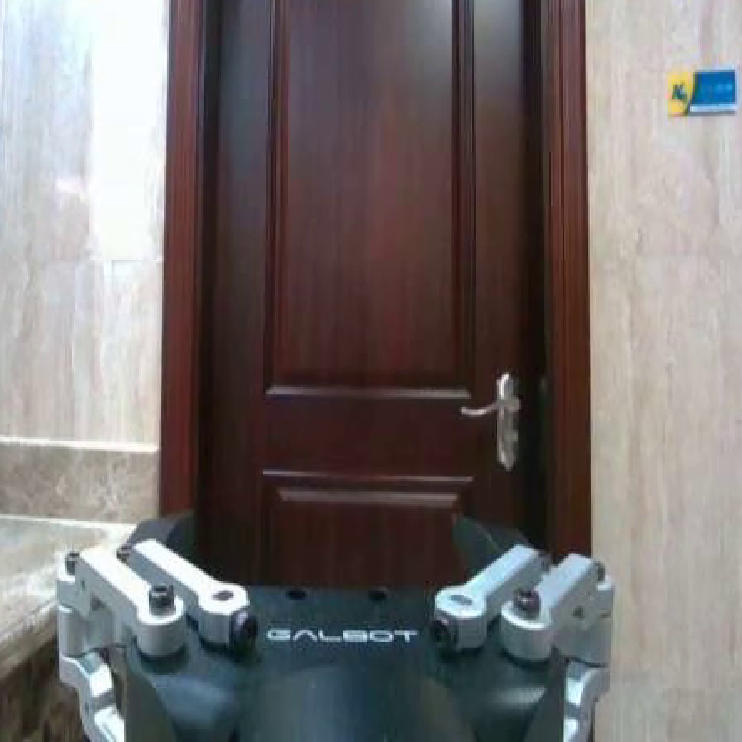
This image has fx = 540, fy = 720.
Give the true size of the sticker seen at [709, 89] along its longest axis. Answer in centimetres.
That's around 12.6 centimetres.
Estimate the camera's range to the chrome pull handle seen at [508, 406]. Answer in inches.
About 43.0 inches.
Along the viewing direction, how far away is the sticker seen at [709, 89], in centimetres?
The depth is 102.5 centimetres.
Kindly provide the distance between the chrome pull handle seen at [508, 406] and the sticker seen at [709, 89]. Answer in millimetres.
About 583 millimetres.
